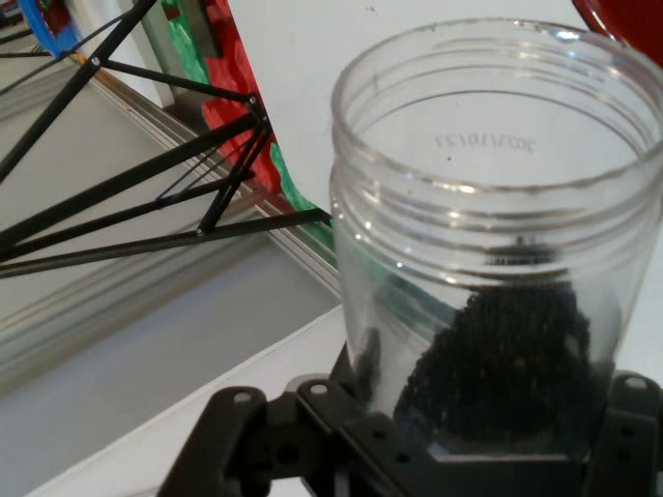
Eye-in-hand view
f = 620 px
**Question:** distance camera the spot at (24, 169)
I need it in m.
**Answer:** 1.818 m

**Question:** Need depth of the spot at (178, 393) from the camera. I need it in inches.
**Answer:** 32.0 in

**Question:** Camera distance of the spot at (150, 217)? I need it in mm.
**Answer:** 1157 mm

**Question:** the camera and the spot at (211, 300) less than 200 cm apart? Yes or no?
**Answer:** Yes

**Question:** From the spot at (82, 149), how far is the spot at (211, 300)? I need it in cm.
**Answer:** 105.8 cm

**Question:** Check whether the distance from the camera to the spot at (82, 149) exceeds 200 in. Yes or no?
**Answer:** No

